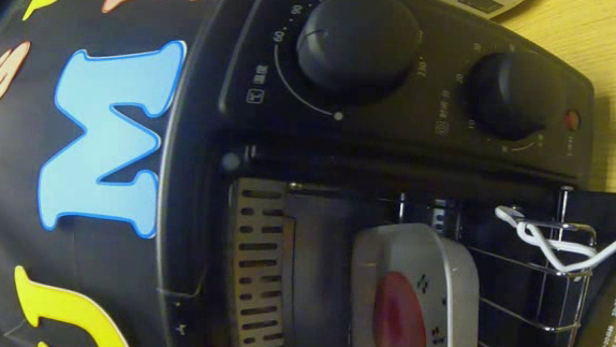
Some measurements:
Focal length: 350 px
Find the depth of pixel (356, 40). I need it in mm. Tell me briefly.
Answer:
Depth: 100 millimeters.
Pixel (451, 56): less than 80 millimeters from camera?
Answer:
no
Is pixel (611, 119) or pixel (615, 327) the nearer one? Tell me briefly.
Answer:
Looks like pixel (615, 327).
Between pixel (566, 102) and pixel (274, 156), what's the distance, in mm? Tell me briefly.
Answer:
Somewhere around 123 millimeters.
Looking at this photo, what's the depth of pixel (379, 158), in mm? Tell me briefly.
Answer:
Depth: 112 millimeters.
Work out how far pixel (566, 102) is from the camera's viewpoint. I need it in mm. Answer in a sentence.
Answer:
It's roughly 118 millimeters from the lens.
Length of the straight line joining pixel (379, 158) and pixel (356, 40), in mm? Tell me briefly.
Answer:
Looks like 45 millimeters.
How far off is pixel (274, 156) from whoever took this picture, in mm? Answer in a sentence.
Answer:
Its depth is about 106 millimeters.
